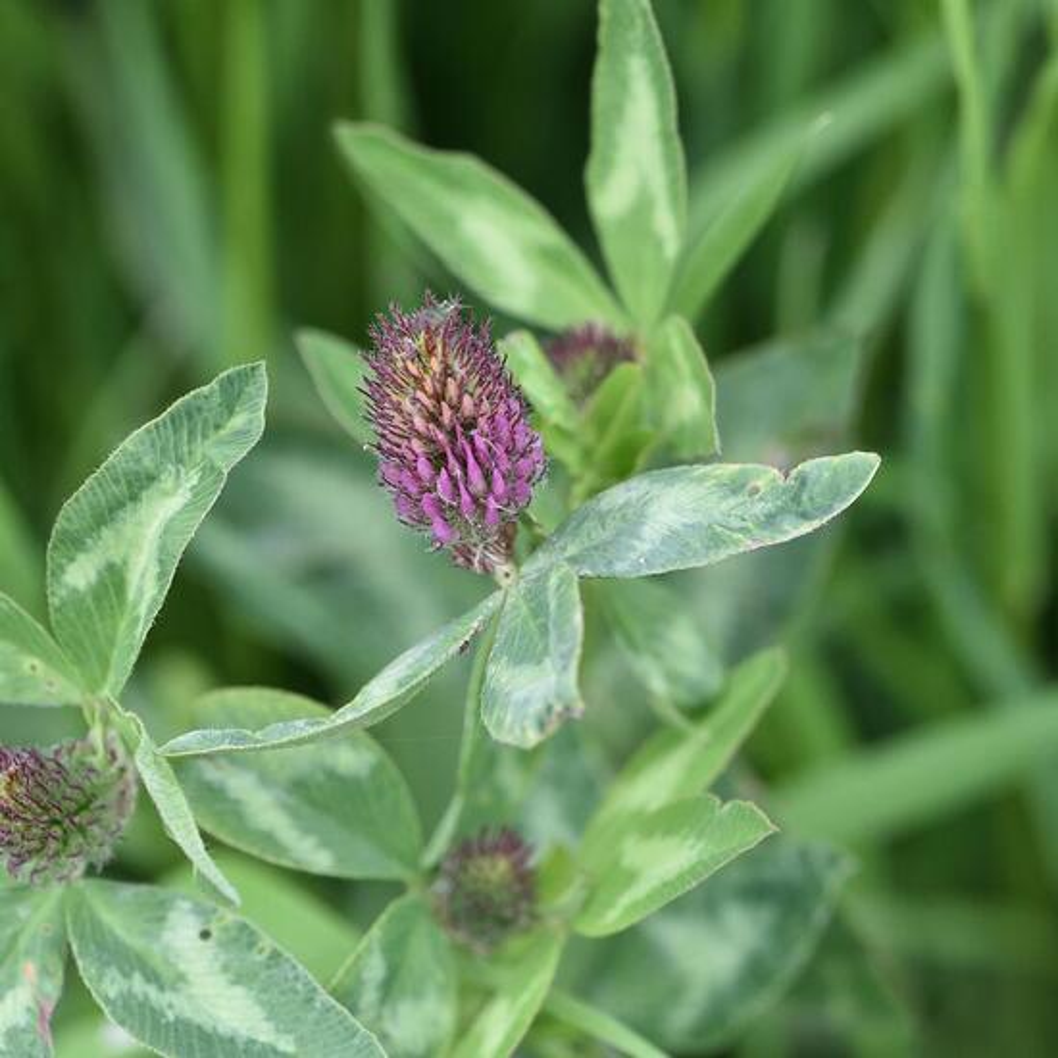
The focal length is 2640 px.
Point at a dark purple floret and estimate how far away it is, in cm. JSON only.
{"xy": [451, 431], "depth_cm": 26.3}
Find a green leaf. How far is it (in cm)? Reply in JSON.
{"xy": [703, 514], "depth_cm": 25.9}
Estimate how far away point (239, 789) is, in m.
0.295
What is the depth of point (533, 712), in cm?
24.8
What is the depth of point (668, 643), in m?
0.319
